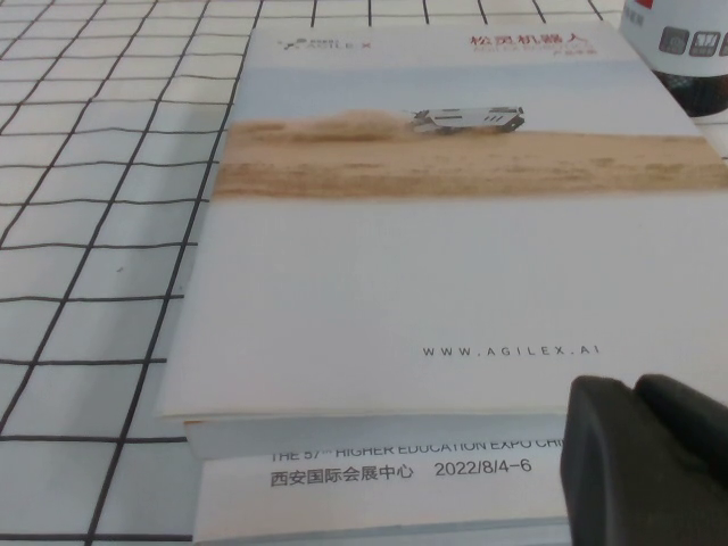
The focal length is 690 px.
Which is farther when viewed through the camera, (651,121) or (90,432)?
(651,121)

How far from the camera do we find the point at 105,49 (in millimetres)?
559

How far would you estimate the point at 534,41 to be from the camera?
1.287ft

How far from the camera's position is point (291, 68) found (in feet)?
1.220

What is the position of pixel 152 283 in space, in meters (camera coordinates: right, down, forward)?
(-0.100, 0.000, 0.338)

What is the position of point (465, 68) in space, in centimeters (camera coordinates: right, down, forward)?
(5.8, -11.4, 36.9)

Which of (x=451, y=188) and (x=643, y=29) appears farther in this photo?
(x=643, y=29)

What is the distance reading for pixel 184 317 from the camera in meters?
0.226

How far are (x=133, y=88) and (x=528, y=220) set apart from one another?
35.1 cm

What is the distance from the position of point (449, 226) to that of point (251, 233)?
0.075 metres

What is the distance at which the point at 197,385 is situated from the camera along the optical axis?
0.675 feet

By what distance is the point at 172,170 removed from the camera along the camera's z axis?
41.7 cm

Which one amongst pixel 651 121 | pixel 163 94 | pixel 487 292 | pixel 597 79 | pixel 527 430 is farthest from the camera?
pixel 163 94

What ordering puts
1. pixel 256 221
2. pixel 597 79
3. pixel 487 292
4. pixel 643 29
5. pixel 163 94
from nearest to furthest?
1. pixel 487 292
2. pixel 256 221
3. pixel 597 79
4. pixel 643 29
5. pixel 163 94

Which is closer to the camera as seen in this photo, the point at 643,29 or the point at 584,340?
the point at 584,340

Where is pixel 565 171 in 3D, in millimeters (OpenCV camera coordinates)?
(88, -47, 290)

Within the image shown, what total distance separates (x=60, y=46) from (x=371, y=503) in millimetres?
511

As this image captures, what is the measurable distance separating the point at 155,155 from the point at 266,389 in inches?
10.73

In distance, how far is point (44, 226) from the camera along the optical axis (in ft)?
1.239

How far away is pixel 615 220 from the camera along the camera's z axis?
0.864ft

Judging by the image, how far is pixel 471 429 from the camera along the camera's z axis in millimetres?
204

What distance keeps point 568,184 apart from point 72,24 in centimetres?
49.7

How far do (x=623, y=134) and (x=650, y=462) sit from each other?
25.7 cm
